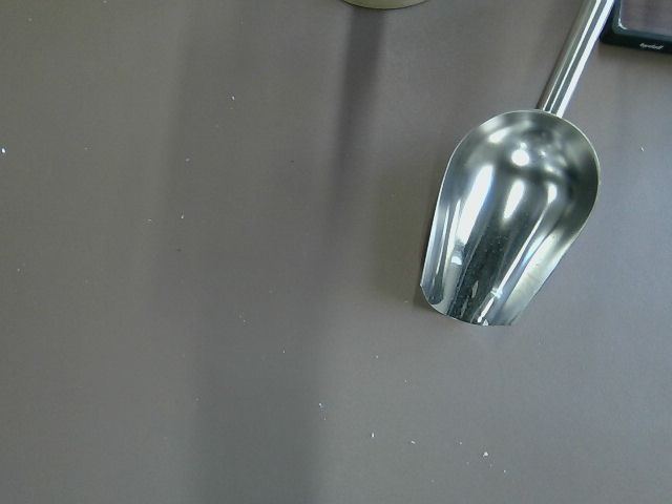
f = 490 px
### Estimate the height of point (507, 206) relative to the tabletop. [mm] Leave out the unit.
20

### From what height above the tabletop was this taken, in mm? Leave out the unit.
351

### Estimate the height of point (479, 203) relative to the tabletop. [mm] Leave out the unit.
21

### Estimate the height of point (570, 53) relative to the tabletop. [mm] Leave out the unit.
53

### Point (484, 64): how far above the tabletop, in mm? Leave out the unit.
0

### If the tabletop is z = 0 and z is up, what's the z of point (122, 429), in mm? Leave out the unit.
0

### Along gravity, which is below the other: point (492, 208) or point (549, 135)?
point (492, 208)

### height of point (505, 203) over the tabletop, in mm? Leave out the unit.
20

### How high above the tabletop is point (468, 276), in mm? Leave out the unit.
15

